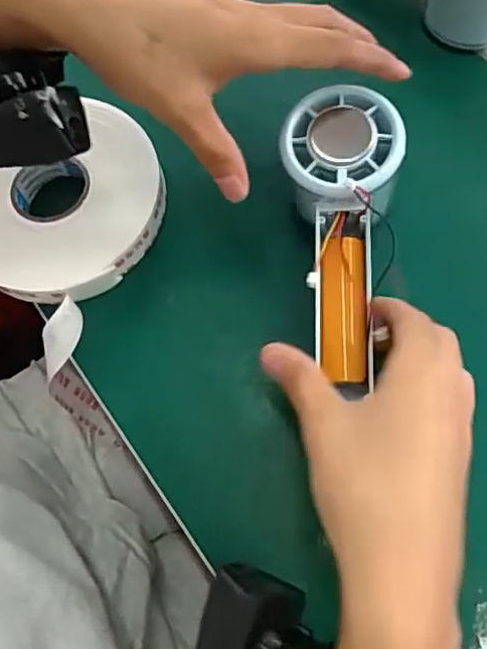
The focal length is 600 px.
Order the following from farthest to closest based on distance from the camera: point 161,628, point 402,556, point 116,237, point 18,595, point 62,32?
point 161,628
point 116,237
point 18,595
point 62,32
point 402,556

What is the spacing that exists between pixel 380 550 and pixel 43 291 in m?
0.21

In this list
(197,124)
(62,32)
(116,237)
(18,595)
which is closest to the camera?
(62,32)

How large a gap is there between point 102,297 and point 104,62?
0.13m

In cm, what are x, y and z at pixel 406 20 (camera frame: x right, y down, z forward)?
(10.8, -20.2, 38.2)

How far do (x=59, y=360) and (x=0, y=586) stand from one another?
0.346 feet

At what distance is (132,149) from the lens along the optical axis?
1.091 ft

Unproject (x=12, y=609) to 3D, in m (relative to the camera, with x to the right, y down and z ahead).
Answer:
(-0.101, 0.124, 0.273)

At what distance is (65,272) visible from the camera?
1.018ft

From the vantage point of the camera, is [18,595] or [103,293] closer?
[18,595]

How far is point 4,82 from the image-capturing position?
0.772 feet

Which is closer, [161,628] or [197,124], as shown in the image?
[197,124]

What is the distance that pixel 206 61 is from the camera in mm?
238

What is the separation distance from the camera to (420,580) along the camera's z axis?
18.8cm

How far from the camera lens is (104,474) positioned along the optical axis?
464mm

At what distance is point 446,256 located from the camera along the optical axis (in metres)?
0.32

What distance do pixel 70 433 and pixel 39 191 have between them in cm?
19.4

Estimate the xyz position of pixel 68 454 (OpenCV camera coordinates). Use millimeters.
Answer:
(-130, 96, 458)

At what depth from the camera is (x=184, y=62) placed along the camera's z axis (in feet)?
0.77

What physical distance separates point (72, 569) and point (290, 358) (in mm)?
190

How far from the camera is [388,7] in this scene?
1.266 feet

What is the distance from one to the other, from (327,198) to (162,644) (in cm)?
32.5

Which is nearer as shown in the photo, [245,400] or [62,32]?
[62,32]
